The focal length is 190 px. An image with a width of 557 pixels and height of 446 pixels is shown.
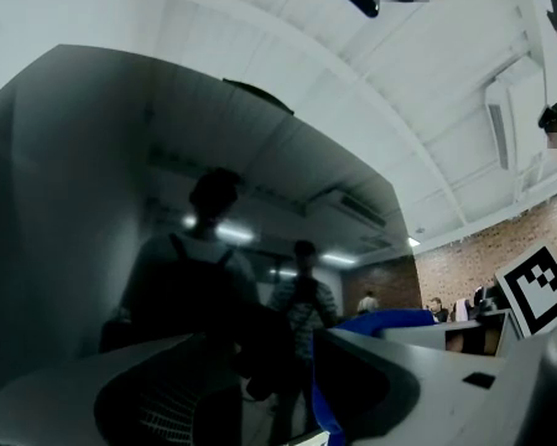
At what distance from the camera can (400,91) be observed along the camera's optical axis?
4.450 ft

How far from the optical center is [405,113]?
1.541m

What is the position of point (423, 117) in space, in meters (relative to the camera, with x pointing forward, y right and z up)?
(1.537, 1.473, 1.094)

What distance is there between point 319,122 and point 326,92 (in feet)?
1.010

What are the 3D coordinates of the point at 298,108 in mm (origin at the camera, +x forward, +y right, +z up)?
(1603, 195, 1056)

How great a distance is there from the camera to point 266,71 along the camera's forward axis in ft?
4.268

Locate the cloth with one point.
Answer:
(378, 325)

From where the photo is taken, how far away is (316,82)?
137.7cm

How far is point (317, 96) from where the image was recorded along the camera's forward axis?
148.3 cm

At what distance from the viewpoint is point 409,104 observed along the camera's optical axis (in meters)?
1.458

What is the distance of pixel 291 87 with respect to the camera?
142.4 cm

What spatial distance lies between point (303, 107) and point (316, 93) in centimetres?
16.8

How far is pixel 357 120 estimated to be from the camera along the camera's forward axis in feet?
5.522

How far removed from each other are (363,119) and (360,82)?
18.22 inches
